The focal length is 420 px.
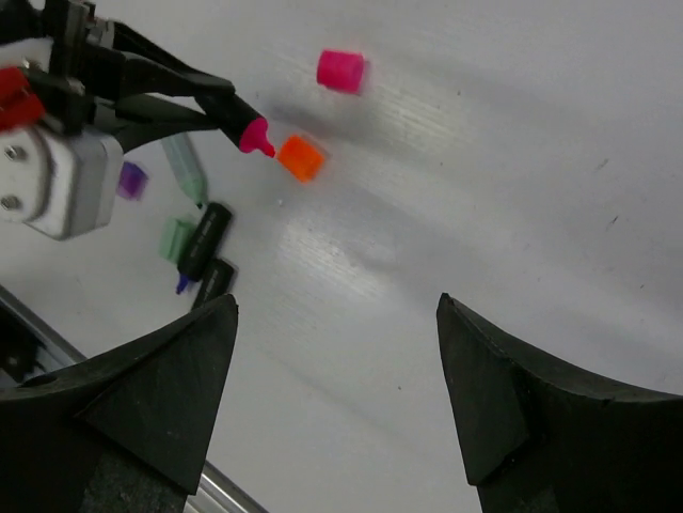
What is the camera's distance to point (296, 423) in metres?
0.37

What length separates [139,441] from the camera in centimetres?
8.3

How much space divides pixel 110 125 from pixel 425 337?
244mm

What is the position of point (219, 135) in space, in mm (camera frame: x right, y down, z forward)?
(-114, -104, 365)

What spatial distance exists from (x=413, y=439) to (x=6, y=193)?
0.991 ft

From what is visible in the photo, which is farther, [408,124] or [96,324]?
[96,324]

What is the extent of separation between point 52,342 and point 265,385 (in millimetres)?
302

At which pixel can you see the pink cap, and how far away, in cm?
(340, 70), 30.3 cm

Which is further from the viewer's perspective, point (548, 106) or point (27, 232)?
point (27, 232)

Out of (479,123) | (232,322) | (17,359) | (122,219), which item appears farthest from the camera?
(17,359)

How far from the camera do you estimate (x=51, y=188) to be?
15.4 centimetres

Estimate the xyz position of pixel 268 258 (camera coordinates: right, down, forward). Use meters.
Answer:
(-0.070, 0.003, 0.361)

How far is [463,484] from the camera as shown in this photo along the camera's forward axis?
31.8 centimetres

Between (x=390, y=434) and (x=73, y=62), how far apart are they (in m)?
0.32

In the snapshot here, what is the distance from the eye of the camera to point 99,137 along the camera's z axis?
161mm

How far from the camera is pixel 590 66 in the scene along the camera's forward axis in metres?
0.25

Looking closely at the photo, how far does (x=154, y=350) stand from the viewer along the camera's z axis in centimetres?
9.4

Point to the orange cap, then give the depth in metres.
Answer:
[300, 157], 0.322 metres

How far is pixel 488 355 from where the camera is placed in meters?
0.09
